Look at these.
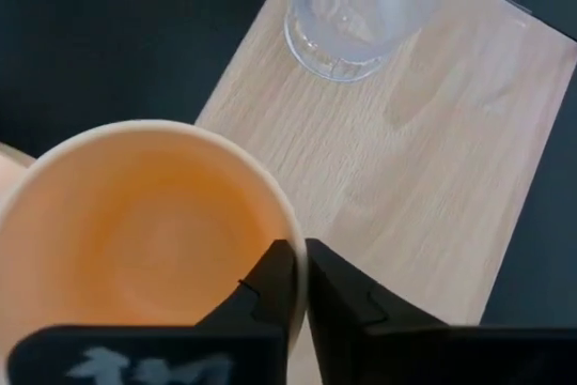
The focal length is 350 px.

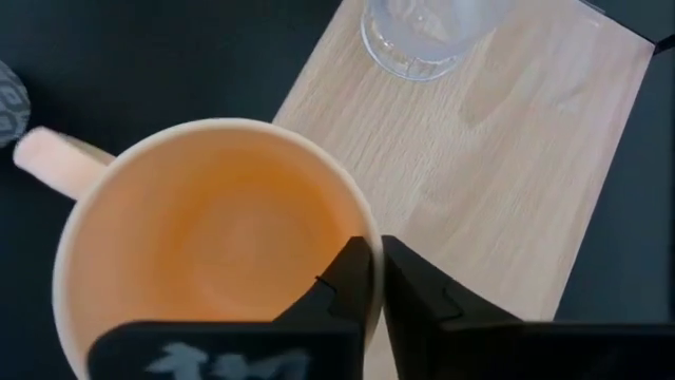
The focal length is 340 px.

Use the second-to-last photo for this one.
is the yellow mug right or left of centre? left
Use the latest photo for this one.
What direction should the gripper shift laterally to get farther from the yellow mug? right
